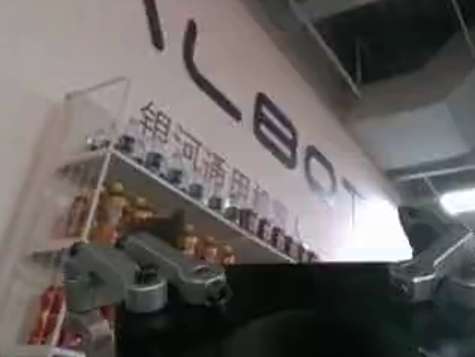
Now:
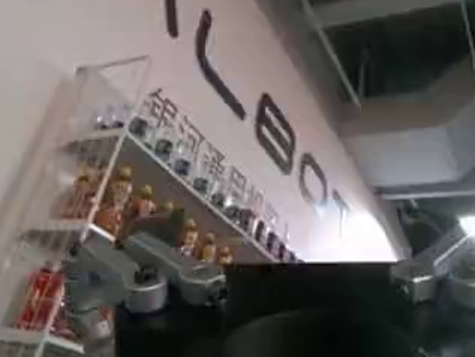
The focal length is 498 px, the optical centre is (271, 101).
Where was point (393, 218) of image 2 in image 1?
[408, 199]
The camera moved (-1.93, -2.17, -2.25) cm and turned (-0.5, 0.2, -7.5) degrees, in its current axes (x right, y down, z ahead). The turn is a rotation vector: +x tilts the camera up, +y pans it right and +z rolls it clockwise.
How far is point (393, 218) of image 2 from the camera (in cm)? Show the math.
Match in image 1: (408, 199)
Lens distortion: small
Without the rotation = (408, 199) rotated by (0.5, -0.2, 7.5) degrees = (392, 211)
Parallax in y = 211 − 218 = -7 px, too small to triangulate
Depth by eye ≈ 498.5 cm
